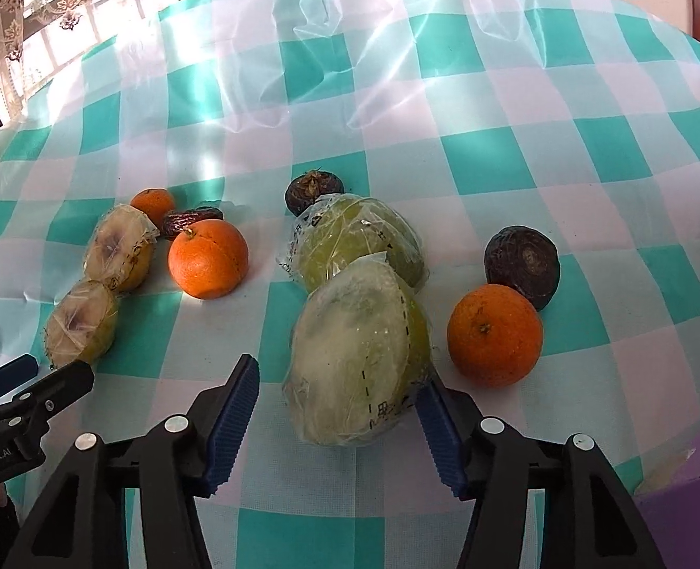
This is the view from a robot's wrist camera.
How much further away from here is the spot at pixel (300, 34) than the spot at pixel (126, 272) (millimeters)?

29 mm

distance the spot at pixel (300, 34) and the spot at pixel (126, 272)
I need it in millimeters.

217 mm

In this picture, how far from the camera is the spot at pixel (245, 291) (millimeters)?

169 mm

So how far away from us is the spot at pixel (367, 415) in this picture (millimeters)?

80 mm

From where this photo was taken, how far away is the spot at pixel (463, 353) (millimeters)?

109 mm

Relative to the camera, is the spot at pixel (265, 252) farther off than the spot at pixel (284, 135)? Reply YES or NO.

NO

